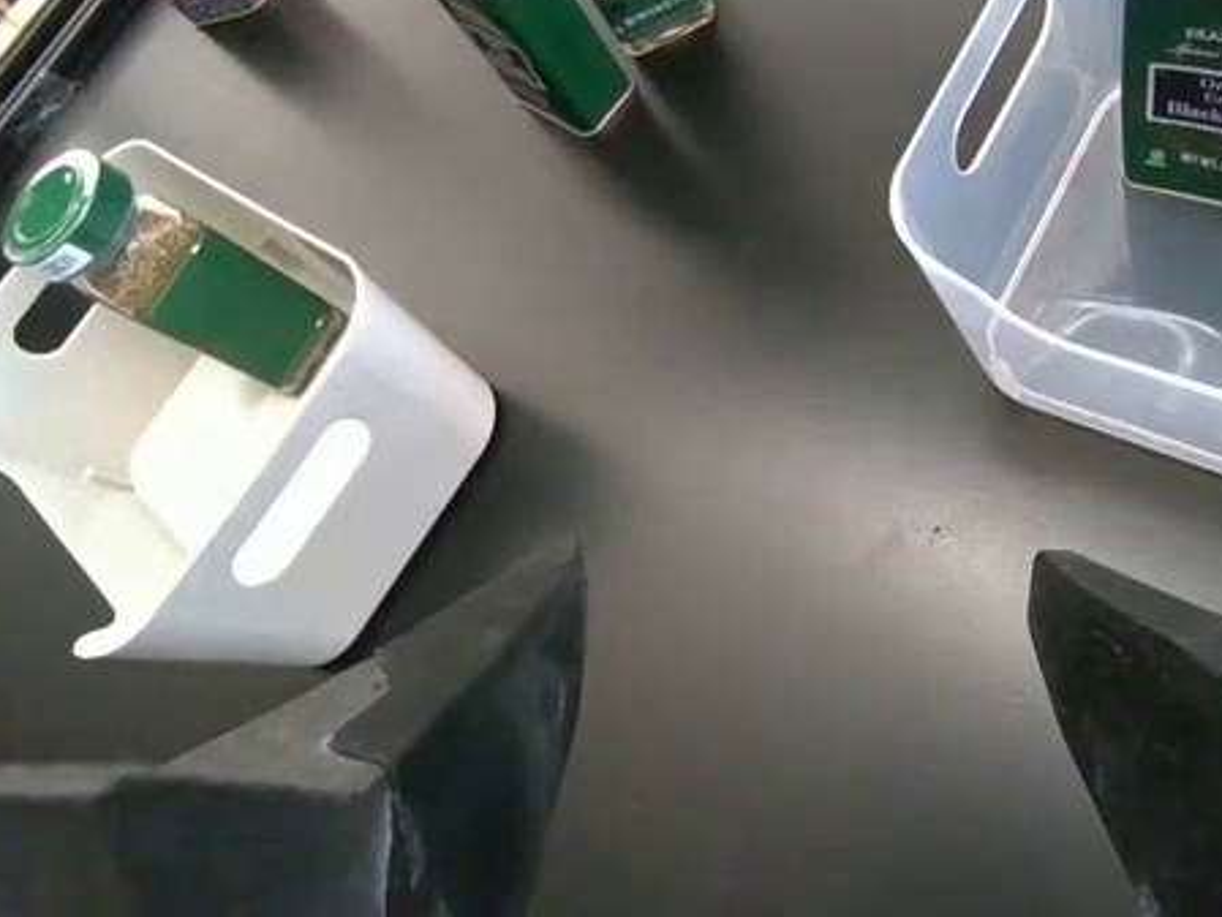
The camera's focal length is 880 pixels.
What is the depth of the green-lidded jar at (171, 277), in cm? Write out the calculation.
Physical span ≈ 4.0 cm
Edge pixels: (143, 323), (204, 226)
Apparent span = √((204 − 143)² + (323 − 226)²) = 115 px
Depth = focal length × physical span / apparent span = 880 × 4.0 / 115 = 30.6 cm
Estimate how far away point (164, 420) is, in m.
0.40
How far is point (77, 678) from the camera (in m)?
0.36
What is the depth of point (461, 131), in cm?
40.3
